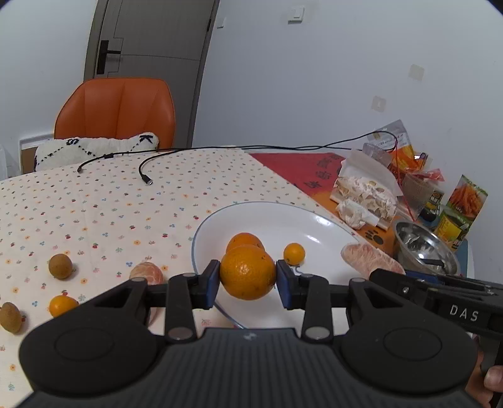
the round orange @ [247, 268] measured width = 3 cm.
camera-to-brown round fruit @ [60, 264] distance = 17 cm.
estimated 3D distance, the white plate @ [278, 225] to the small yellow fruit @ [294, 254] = 6 cm.
